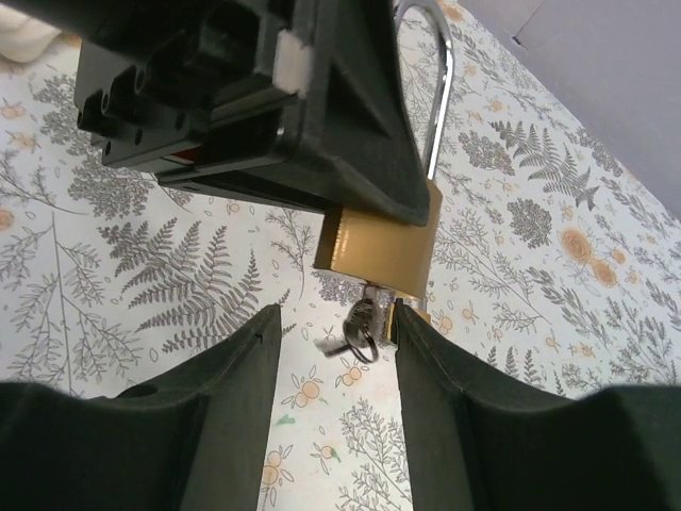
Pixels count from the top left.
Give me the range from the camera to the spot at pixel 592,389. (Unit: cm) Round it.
That's 38 cm.
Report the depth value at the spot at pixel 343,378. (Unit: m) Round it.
The spot at pixel 343,378 sits about 0.31 m away.
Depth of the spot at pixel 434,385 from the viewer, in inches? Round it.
It's roughly 3 in from the lens.
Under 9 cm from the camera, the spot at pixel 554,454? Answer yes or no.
Yes.
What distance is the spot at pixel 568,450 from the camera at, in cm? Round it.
It's about 4 cm away.
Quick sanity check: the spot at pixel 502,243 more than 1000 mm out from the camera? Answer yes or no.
No.
